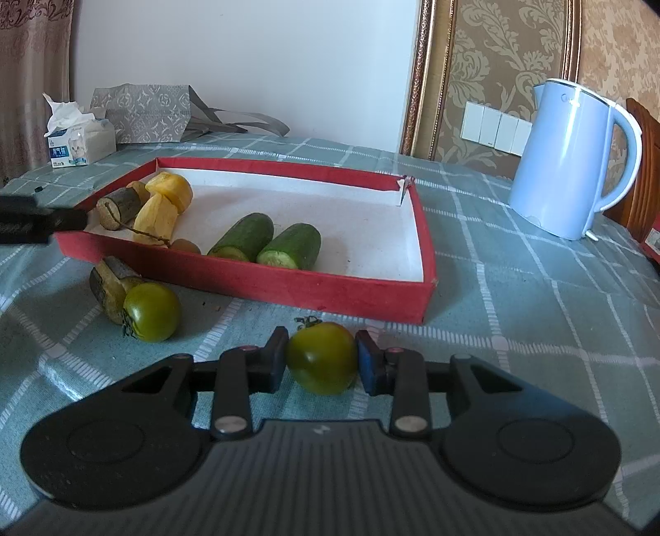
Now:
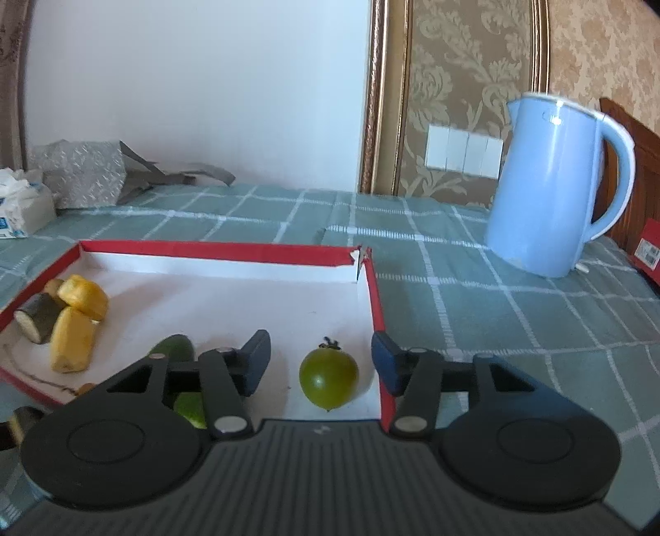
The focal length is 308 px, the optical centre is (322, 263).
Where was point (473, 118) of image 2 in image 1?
[506, 100]
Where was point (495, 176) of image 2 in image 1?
[522, 154]
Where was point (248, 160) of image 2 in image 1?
[299, 118]
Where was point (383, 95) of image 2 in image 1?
[428, 70]
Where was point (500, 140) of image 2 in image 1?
[529, 123]
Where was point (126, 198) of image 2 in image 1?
[187, 138]
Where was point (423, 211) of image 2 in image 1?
[456, 173]
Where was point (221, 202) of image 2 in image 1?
[278, 146]
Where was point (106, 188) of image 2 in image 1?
[170, 126]
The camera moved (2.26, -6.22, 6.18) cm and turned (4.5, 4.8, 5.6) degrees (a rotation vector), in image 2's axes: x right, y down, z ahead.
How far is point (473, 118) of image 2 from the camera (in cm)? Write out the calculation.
Match in image 1: (506, 100)
Lens distortion: too large to triangulate
Depth by eye ≈ 53.0 cm
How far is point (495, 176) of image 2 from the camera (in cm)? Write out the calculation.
Match in image 1: (522, 154)
Lens distortion: too large to triangulate
Depth by eye ≈ 57.8 cm
